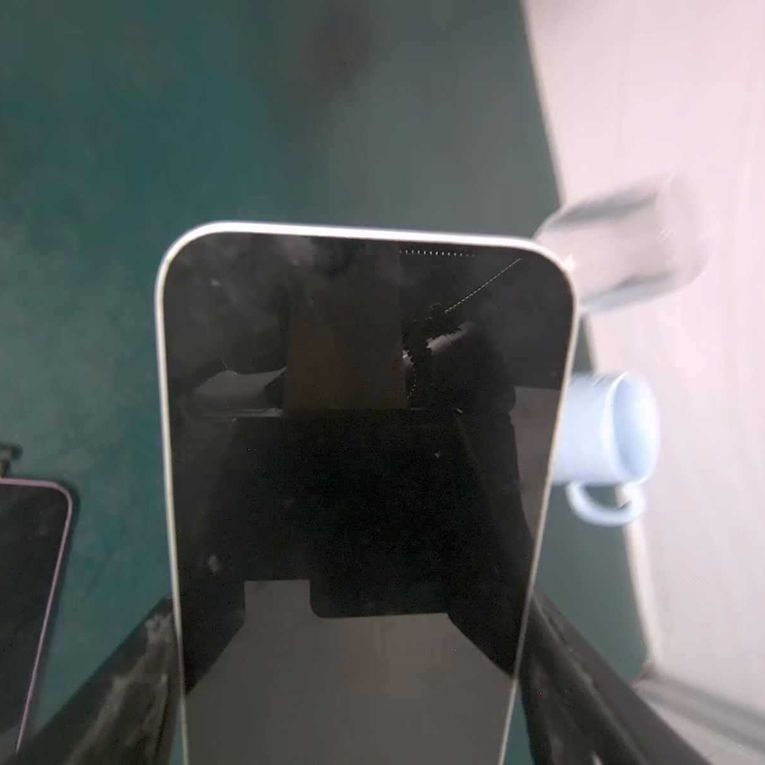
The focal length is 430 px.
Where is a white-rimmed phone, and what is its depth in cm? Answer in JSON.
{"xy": [364, 357], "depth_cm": 7.4}
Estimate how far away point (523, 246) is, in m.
0.07
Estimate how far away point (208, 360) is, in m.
0.07
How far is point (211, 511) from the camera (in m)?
0.08
